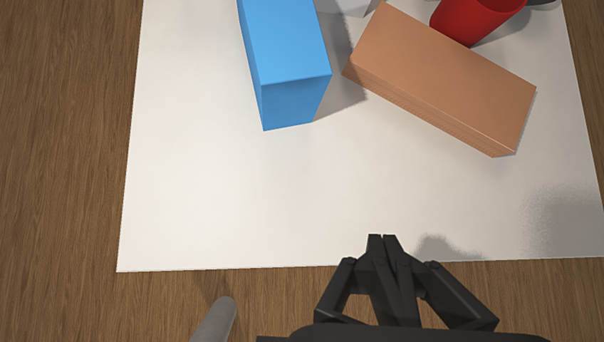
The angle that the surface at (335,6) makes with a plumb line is 0 deg.
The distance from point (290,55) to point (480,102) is 26 cm.
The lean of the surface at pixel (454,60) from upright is 90 deg.
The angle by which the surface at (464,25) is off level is 87 deg.
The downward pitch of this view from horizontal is 78 deg.
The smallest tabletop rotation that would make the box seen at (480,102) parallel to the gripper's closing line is 25 deg.
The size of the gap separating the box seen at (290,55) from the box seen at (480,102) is 5 cm.
